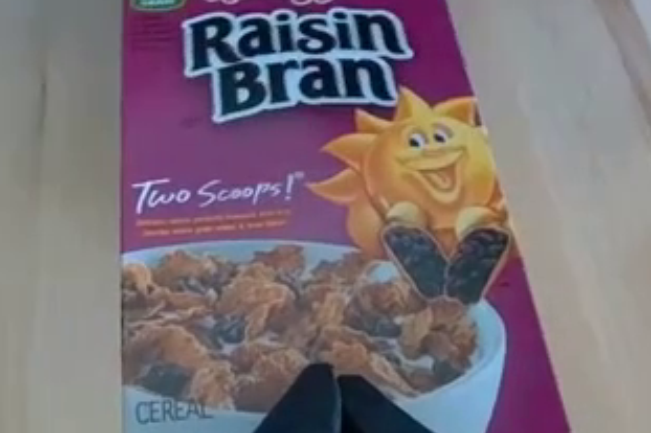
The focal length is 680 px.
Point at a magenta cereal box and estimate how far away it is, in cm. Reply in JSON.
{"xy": [319, 243], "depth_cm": 12.0}
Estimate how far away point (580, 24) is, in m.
0.201
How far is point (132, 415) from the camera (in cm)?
10.9
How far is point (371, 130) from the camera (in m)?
0.130
